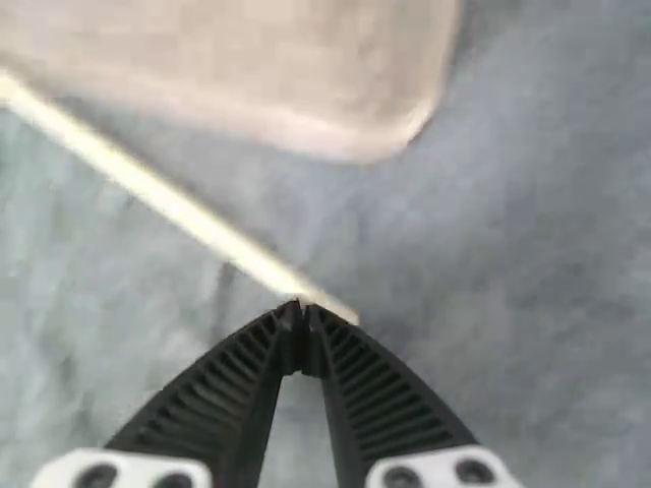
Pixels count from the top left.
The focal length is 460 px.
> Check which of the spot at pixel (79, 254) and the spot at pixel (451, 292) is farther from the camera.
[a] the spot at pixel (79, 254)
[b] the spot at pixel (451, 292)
[a] the spot at pixel (79, 254)
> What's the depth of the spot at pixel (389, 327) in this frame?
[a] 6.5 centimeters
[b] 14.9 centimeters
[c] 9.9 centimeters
[b] 14.9 centimeters
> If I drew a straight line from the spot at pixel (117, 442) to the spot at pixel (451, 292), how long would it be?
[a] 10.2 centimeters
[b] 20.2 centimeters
[a] 10.2 centimeters
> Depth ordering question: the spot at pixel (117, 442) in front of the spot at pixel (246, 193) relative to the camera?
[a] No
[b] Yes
[b] Yes
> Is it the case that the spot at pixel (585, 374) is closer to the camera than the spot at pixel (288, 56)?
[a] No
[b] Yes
[b] Yes
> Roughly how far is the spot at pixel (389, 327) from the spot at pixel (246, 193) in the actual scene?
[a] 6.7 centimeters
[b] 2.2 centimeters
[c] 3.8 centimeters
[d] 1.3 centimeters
[a] 6.7 centimeters
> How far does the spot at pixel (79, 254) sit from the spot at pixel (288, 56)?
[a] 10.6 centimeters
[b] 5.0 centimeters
[a] 10.6 centimeters
